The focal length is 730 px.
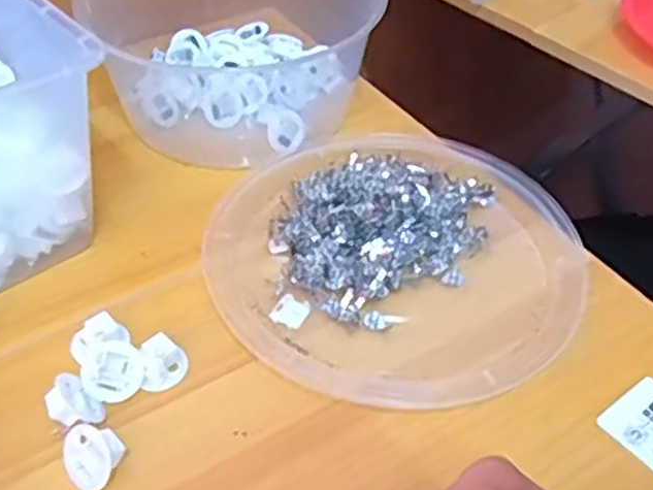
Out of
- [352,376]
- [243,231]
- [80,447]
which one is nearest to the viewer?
[80,447]

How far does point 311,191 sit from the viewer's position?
0.507 m

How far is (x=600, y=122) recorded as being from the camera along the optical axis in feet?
3.390

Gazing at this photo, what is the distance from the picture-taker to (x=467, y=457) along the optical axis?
1.236 feet

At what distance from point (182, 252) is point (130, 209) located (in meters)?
0.057

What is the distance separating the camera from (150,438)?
38.2 cm

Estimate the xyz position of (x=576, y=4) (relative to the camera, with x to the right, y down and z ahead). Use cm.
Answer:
(25.1, -24.2, 74.3)

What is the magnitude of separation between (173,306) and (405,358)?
0.468ft

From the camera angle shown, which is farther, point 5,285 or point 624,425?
point 5,285

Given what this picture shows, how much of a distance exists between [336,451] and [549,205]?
23.2cm

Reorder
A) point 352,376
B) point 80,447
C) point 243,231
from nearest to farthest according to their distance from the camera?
1. point 80,447
2. point 352,376
3. point 243,231

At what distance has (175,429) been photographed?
1.270 feet

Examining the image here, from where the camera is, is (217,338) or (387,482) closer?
(387,482)

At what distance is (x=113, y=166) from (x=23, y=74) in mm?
88

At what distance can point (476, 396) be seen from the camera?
394 mm

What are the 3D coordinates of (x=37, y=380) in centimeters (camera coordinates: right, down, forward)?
(-16.1, 7.5, 40.4)

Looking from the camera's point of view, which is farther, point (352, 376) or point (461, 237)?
point (461, 237)

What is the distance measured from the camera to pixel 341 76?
588 millimetres

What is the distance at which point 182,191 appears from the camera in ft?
1.688

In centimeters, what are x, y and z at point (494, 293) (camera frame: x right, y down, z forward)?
(10.7, 3.1, 46.9)

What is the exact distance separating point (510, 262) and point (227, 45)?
0.296 m

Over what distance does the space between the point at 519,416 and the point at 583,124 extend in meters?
0.757

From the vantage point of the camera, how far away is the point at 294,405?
396 millimetres
